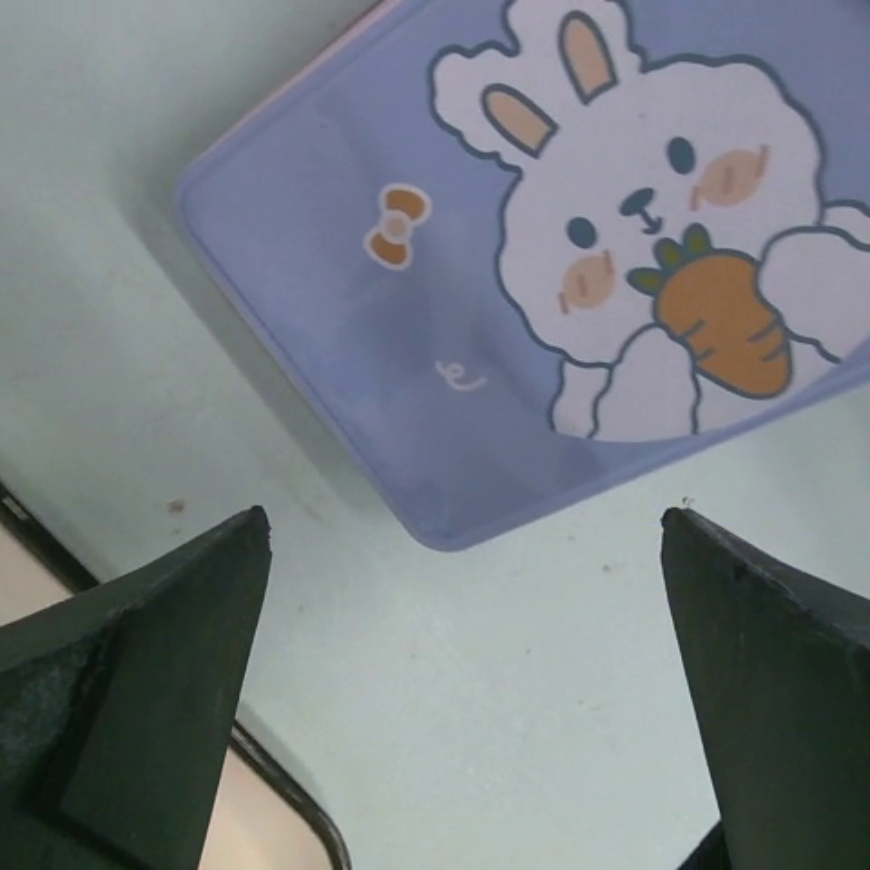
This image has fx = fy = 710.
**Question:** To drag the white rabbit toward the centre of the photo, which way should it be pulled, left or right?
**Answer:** Left

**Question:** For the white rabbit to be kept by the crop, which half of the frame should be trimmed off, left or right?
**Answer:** Left

